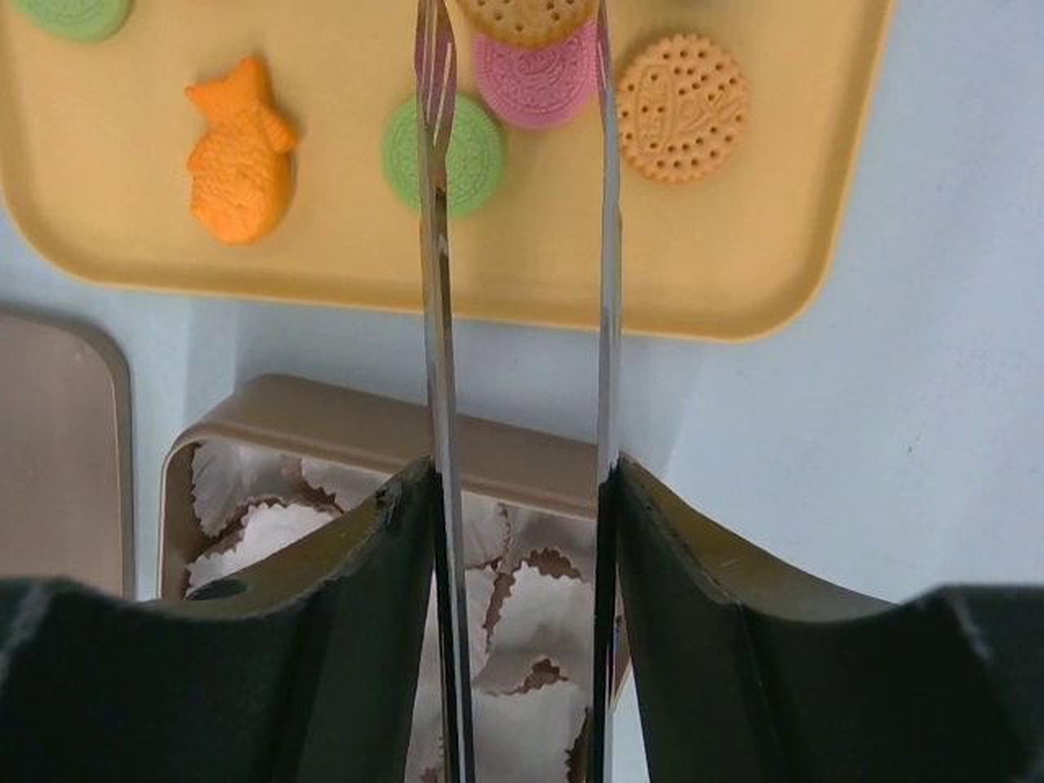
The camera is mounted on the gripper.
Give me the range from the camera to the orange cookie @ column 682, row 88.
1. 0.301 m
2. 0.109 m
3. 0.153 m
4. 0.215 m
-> 4. 0.215 m
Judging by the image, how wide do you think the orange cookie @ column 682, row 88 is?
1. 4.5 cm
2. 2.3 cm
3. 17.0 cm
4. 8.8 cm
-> 1. 4.5 cm
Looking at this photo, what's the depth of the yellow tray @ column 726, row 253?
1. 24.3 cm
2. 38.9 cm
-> 1. 24.3 cm
